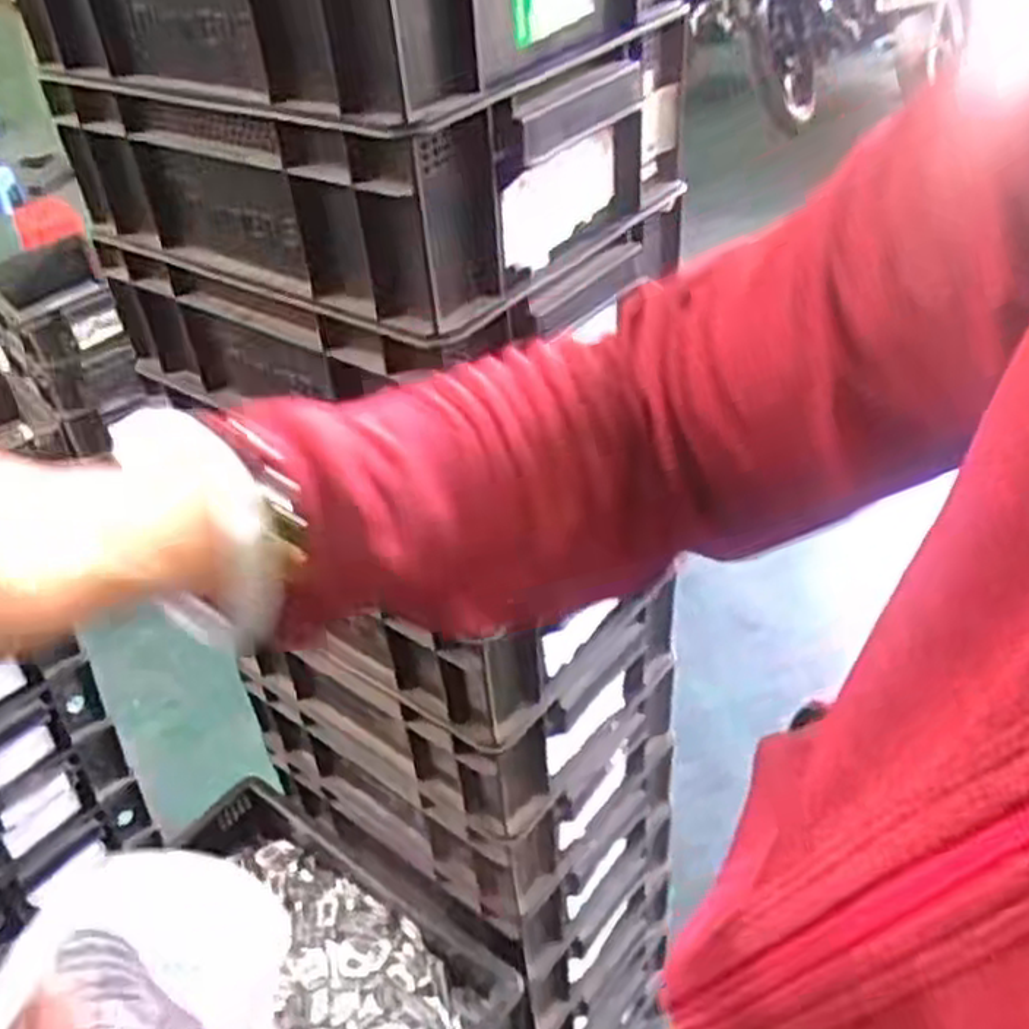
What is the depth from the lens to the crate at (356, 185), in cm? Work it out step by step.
Edges: (77, 185), (680, 127)
True size across the line of sight ~ 38.1 cm
Size in pixels = sqrt((680 - 77)**2 + (185 - 127)**2) = 606 px
Focal length ~ 1010 px
Depth = focal length * true size / size in pixels = 1010 * 38.1 / 606 = 63.5 cm
